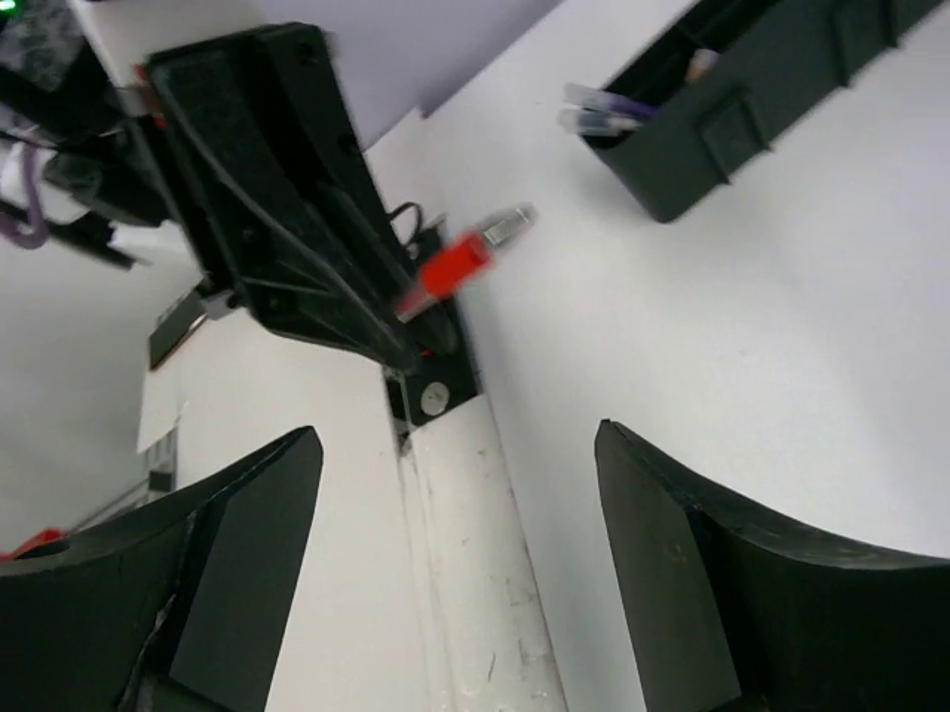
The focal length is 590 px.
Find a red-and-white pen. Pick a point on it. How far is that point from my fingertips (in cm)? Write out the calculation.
Where the fingertips would meet: pixel (457, 436), depth ≈ 14.9 cm
Red-and-white pen: pixel (456, 263), depth ≈ 16.3 cm
Ahead = object depth - fingertip depth = 16.3 - 14.9 = 1.4 cm
Right of the fingertips ≈ -0.1 cm
Down from the fingertips ≈ -4.6 cm
Straight-line distance = sqrt(ahead^2 + right^2 + down^2) = sqrt(1.4^2 + (-0.1)^2 + (-4.6)^2) = 4.8 cm
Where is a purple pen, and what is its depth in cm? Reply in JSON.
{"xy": [579, 95], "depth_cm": 37.7}
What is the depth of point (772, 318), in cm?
36.7
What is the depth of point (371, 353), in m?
0.213
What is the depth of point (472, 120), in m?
0.621
